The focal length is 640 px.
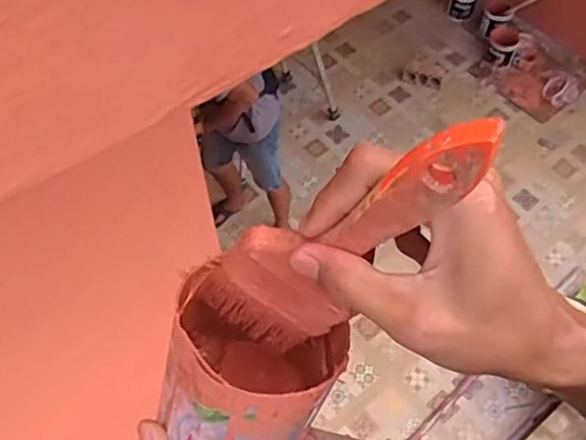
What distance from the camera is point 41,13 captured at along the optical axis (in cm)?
18.6

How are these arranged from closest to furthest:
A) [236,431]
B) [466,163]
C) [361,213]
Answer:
[466,163], [361,213], [236,431]

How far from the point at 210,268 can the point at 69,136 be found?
11.7 cm

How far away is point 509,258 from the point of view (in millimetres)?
252

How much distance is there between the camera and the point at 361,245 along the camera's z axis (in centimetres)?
26.2

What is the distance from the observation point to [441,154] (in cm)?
21.0

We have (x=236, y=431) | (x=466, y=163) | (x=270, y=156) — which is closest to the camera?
(x=466, y=163)

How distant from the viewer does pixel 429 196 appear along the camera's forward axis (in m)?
0.23

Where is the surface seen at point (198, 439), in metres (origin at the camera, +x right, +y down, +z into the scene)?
(-0.048, 0.112, 0.328)

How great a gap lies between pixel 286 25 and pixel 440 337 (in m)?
0.14

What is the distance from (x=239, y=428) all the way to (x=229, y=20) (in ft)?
0.62

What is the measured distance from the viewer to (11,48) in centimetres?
19.0

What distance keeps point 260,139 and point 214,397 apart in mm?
2423

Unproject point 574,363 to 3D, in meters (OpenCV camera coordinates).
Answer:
(0.123, 0.063, 0.275)

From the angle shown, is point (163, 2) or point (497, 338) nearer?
point (163, 2)

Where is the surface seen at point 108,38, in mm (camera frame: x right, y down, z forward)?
(-60, -59, 210)

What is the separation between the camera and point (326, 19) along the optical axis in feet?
0.90

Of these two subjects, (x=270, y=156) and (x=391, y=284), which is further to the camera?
(x=270, y=156)

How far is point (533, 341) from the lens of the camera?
0.26 m

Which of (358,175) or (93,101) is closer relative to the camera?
(93,101)

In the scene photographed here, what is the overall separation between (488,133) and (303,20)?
0.10 meters

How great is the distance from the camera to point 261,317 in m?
0.33

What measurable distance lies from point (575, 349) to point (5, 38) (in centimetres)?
24.9
